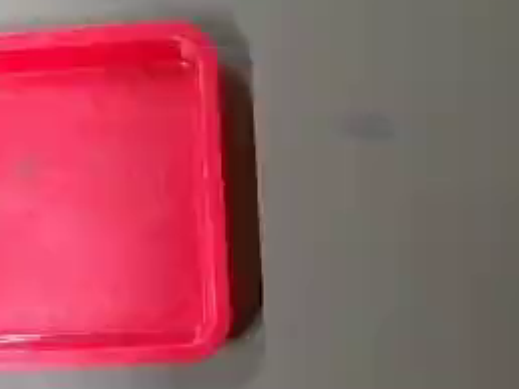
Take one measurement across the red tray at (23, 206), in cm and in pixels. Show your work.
True size ≈ 25.9 cm
Edge pixels: (10, 35), (26, 365)
Size in the image = √((26 - 10)² + (365 - 35)²) = 330 px
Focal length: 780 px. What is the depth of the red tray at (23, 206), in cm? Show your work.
Distance = focal length × true size / size in the image = 780 × 25.9 / 330 = 61.2 cm
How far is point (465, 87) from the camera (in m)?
0.622
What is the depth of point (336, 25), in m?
0.623
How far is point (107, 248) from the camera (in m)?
0.640
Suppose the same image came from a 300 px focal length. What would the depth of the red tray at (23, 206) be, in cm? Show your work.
Distance = focal length × true size / size in the image = 300 × 25.9 / 330 = 23.5 cm
